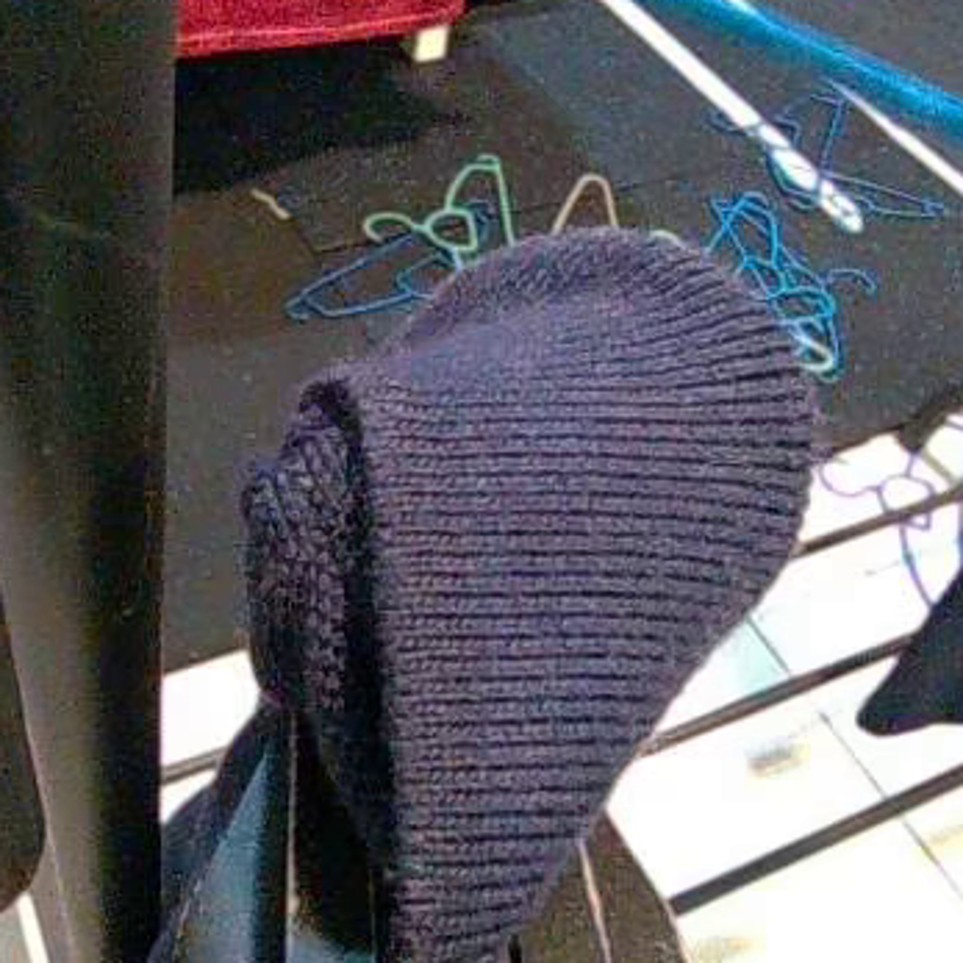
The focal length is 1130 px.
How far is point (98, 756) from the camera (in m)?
0.10
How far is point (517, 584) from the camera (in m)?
0.07
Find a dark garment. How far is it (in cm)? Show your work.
Pixel: (517, 514)
Edges: (249, 563), (620, 763)
Span in the image = √((620 − 249)² + (763 − 563)²) = 421 px
Real span ≈ 2.7 cm
Depth = focal length × real span / span in the image = 1130 × 2.7 / 421 = 7.2 cm
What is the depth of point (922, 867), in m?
0.94
